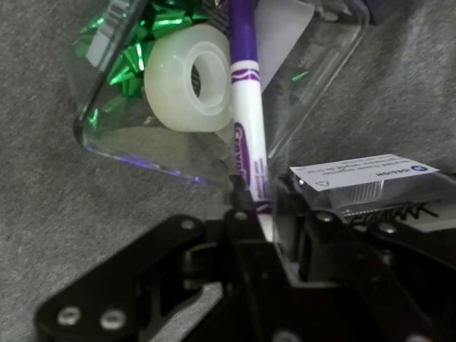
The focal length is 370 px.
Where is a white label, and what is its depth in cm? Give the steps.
Location: (345, 173)
Opposite edges: (302, 179), (422, 163)
Span in the image = √((422 - 302)² + (179 - 163)²) = 121 px
Actual span ≈ 8.3 cm
Depth = focal length · actual span / span in the image = 370 · 8.3 / 121 = 25.4 cm
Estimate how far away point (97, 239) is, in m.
0.264
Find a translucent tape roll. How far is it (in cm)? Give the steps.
Location: (189, 112)
Opposite edges: (184, 29), (190, 131)
Span in the image = √((190 - 184)² + (131 - 29)²) = 102 px
Actual span ≈ 5.3 cm
Depth = focal length · actual span / span in the image = 370 · 5.3 / 102 = 19.2 cm
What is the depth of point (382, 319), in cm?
7.5
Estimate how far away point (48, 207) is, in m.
0.248
